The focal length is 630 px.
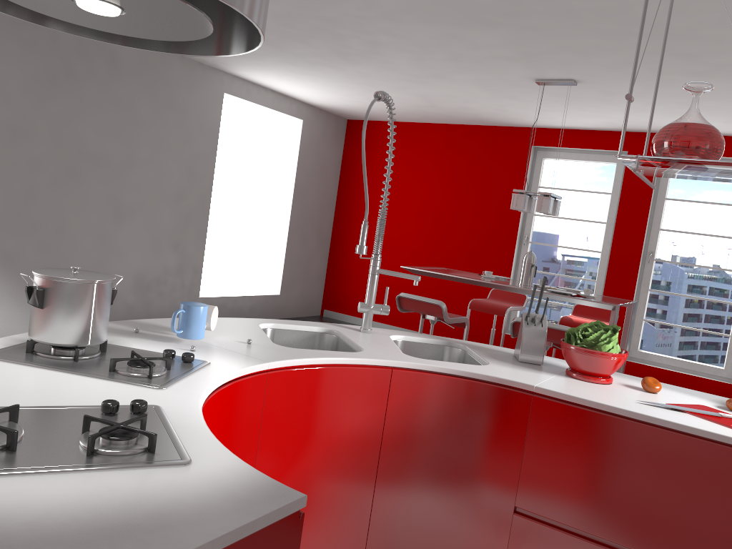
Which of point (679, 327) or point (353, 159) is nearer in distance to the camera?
point (679, 327)

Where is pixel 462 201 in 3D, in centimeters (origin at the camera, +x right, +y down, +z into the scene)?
(112, -85, 740)

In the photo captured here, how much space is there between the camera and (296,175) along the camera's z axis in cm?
756

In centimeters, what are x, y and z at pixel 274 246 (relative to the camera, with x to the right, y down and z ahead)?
(-111, -34, 772)

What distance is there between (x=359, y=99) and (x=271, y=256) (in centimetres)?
220

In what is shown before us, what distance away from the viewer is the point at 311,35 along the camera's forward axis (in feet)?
15.2

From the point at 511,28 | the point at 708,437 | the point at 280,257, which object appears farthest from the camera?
the point at 280,257

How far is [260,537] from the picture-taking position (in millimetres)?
902

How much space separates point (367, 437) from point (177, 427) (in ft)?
3.21

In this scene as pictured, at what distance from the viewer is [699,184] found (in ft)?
20.4

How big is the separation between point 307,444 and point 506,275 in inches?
215

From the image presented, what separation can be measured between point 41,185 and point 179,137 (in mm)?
1443

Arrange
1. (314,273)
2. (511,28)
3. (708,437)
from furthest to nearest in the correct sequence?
(314,273), (511,28), (708,437)

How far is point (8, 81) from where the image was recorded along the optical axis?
4.63 m

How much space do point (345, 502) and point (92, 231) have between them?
418cm

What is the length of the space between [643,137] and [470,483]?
535 cm

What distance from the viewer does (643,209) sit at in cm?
637

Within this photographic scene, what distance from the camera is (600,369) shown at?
214 cm

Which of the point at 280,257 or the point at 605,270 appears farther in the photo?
the point at 280,257

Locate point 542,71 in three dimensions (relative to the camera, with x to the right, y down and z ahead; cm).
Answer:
(130, -150, 469)

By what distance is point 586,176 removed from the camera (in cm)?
678

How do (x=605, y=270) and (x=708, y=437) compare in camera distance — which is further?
(x=605, y=270)

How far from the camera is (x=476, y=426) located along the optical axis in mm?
2071
